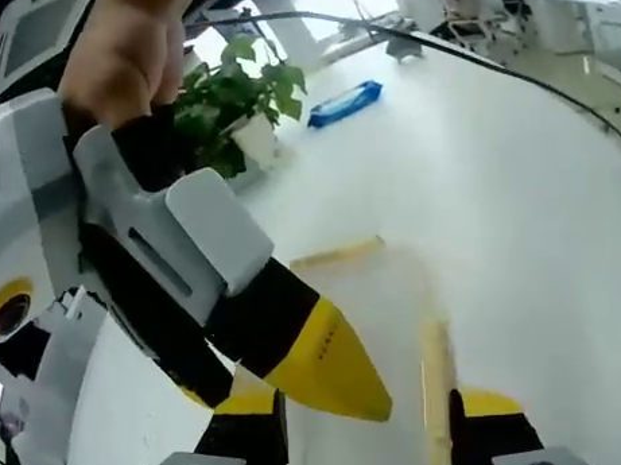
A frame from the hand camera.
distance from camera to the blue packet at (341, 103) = 0.588 m.
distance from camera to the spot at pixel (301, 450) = 0.161 m.
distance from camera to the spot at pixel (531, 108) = 0.273 m.
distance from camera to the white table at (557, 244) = 0.152 m.
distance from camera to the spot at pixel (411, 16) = 2.645 m.
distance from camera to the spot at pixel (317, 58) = 3.445 m.
